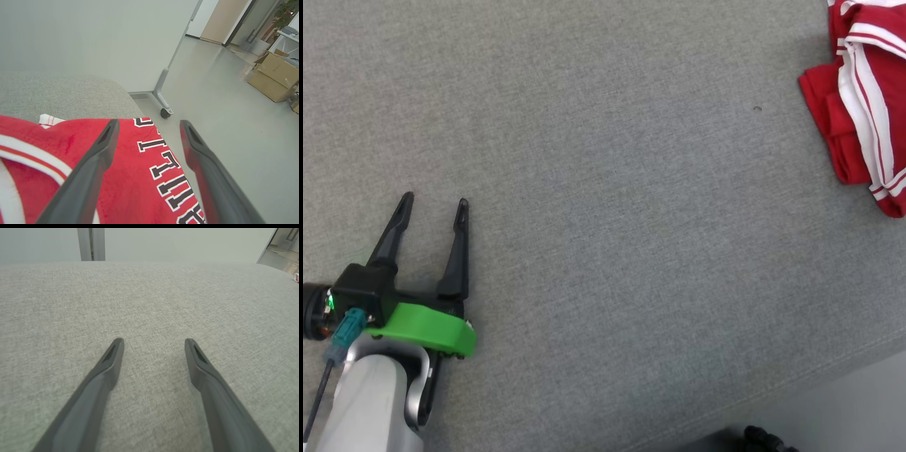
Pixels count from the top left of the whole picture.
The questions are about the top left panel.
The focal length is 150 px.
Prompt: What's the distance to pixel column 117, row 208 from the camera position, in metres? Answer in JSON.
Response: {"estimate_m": 0.149}

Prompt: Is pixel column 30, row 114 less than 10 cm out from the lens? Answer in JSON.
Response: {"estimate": false}

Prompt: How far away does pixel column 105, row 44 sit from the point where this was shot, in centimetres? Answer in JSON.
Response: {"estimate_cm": 59.0}

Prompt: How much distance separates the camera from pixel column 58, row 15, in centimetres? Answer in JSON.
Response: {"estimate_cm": 44.7}

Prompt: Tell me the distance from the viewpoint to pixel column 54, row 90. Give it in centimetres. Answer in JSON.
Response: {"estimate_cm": 27.9}

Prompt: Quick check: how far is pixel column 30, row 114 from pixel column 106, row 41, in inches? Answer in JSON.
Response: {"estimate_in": 18.0}

